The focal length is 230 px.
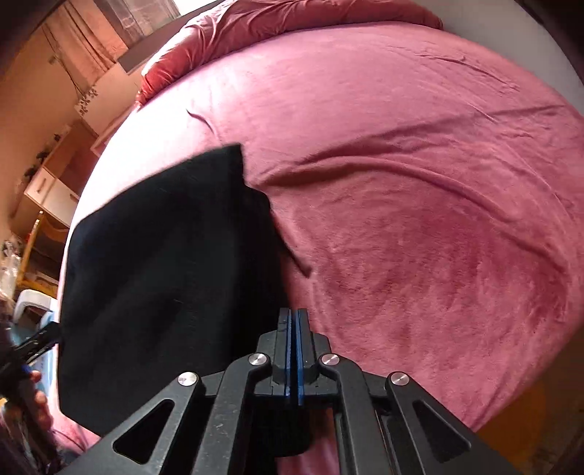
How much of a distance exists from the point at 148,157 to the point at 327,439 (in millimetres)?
454

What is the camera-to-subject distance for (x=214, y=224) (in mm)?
135

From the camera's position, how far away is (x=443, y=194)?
149 mm

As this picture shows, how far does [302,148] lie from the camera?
0.20m

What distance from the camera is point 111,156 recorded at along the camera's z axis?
0.47m

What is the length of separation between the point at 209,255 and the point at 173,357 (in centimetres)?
6.6

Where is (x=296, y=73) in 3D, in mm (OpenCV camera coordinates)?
(11, -322, 301)

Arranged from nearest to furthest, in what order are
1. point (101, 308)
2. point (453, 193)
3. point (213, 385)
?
point (213, 385)
point (101, 308)
point (453, 193)

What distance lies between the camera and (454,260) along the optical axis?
130mm

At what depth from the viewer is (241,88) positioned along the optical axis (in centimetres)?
32.8

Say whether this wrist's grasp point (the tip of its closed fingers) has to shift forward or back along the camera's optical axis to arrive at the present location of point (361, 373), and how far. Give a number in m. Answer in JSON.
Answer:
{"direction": "back", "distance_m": 0.062}

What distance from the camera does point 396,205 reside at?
15.8 centimetres

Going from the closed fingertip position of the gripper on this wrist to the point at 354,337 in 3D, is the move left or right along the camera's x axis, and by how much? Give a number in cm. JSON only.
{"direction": "right", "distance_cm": 4.0}

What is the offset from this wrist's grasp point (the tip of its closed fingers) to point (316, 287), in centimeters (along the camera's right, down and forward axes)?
(1.7, -1.5, 2.4)

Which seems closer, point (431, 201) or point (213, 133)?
point (431, 201)

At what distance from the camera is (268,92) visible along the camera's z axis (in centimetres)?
28.3

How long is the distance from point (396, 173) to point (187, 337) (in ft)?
0.65

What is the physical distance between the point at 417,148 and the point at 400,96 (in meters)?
0.11

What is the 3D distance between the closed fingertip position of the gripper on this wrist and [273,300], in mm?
18

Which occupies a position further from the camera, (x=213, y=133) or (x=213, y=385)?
(x=213, y=133)

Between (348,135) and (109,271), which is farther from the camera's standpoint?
(348,135)

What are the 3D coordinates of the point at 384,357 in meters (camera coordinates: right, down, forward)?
(0.059, 0.064, 0.121)

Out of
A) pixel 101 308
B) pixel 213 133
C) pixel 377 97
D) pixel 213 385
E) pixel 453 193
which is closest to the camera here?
pixel 213 385

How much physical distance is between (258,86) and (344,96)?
6.80 inches

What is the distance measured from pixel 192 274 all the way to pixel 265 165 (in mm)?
130

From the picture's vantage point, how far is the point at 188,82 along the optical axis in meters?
0.54

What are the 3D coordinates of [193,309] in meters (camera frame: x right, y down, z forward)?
(-0.056, 0.031, 0.118)
